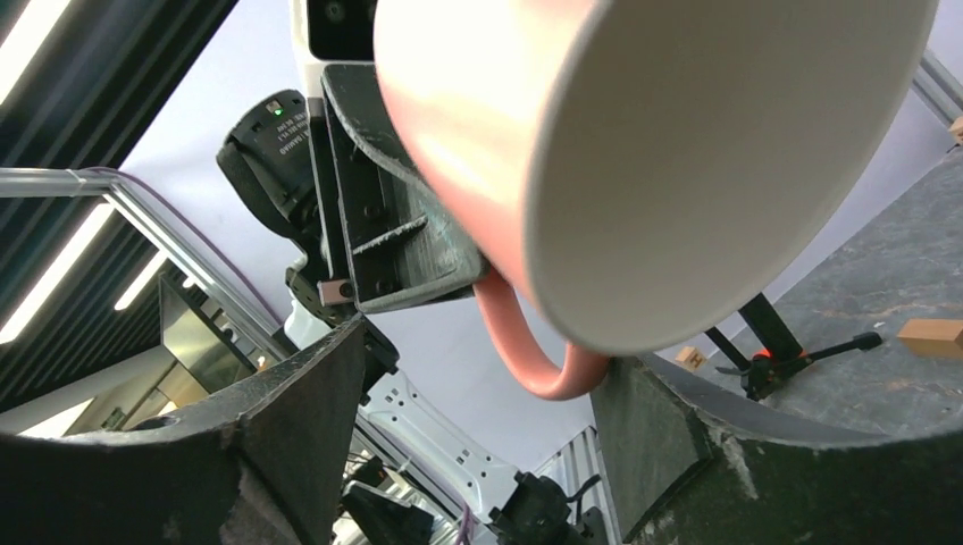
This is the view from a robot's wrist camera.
Q1. how far sideways is the mug near (543, 93) from the tool tip
A1. 0.9 cm to the right.

Q2. what depth is the mug near (543, 93) at
A2. 5.7 cm.

